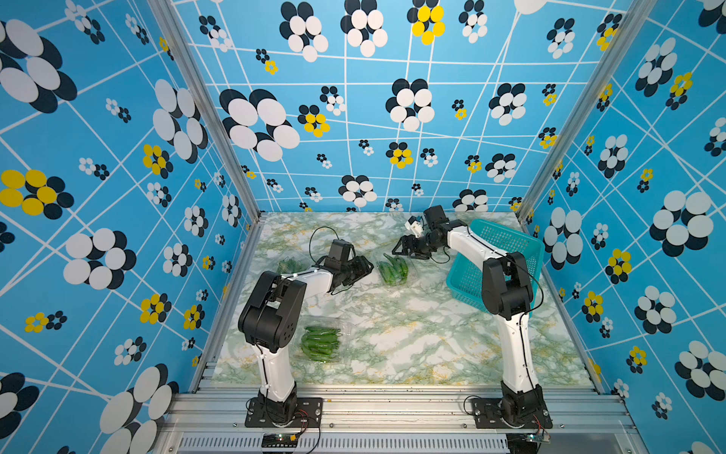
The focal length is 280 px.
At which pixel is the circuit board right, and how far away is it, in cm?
(518, 442), 71.2 cm
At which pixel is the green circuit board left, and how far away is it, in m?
(268, 439), 0.732 m
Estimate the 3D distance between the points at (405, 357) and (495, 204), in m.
0.779
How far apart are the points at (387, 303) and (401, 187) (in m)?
0.491
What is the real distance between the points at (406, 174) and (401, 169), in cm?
3.2
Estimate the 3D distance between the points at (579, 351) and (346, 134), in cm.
106.1
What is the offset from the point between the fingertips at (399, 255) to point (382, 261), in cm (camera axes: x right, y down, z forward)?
-6.2, 2.7, 2.3
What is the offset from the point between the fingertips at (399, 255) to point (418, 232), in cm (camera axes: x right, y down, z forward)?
5.7, -8.0, -5.3
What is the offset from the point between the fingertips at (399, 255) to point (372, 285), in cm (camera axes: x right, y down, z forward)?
-9.9, 11.0, -0.7
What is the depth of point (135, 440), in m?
0.647
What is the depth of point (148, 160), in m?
0.679
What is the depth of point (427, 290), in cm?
99.3
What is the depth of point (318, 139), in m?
1.001
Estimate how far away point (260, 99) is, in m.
0.889
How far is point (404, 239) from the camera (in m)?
0.932
